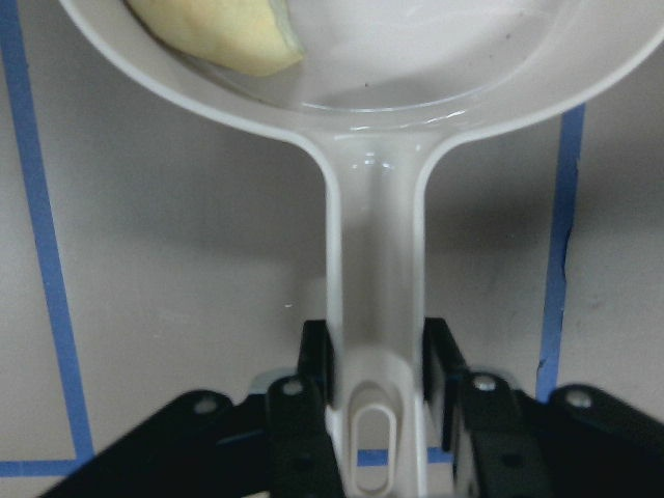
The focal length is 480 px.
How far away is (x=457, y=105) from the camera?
18.3cm

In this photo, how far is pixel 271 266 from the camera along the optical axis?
22.3 centimetres

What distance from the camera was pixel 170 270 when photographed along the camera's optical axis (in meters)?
0.222

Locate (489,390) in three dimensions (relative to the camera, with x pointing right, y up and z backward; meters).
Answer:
(0.033, -0.031, -0.104)

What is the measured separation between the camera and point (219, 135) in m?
0.214

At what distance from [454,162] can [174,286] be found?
0.141m

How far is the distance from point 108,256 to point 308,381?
0.151 meters

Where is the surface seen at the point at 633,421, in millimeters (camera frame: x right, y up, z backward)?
(59, -35, -95)

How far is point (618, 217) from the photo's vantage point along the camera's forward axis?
0.731 feet

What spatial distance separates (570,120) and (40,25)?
0.236m

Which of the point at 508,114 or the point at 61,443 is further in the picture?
the point at 61,443

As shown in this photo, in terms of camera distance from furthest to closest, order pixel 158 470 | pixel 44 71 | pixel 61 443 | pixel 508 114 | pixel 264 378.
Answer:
pixel 61 443 > pixel 44 71 > pixel 508 114 > pixel 264 378 > pixel 158 470

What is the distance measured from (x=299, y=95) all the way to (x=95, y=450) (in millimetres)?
197

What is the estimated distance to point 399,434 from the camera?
0.490 ft

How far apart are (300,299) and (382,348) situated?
0.261ft

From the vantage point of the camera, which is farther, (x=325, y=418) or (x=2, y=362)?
(x=2, y=362)

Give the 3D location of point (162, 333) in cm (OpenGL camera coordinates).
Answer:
(-8.2, -4.0, -22.6)

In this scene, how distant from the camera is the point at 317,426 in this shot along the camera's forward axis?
0.092 m

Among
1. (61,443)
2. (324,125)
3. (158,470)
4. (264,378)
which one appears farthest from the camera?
(61,443)

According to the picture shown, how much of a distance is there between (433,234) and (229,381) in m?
0.119

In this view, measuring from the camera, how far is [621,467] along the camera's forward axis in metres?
0.091

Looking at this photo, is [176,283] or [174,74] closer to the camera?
[174,74]

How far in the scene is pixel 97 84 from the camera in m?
0.209
